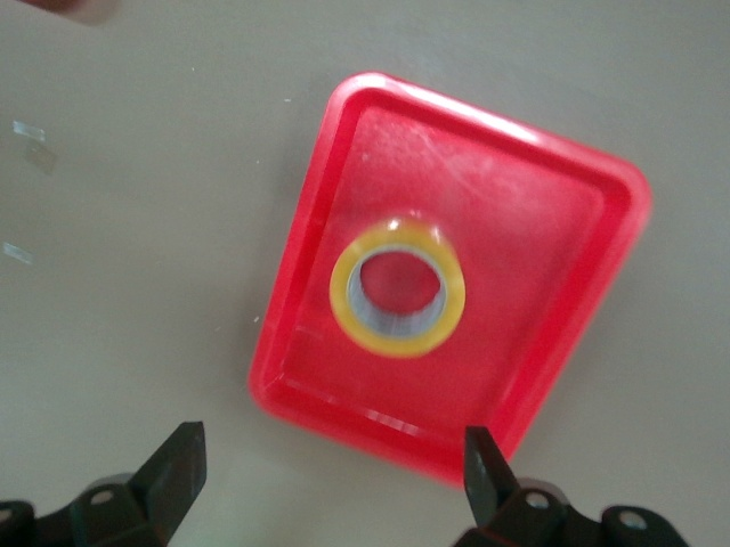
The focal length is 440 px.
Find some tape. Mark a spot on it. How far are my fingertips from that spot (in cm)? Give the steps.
Where the fingertips would meet: at (338, 435), depth ≈ 16.4 cm
Tape: at (386, 333), depth ≈ 38.8 cm
Forward = object depth - fingertip depth = 38.8 - 16.4 = 22.4 cm
Right of the fingertips ≈ 2.7 cm
Down from the fingertips ≈ -0.9 cm
Straight-line distance = √(forward² + right² + down²) = √(22.4² + 2.7² + (-0.9)²) = 22.6 cm
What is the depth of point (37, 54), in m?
0.399
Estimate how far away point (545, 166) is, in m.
0.362
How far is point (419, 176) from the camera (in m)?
0.382
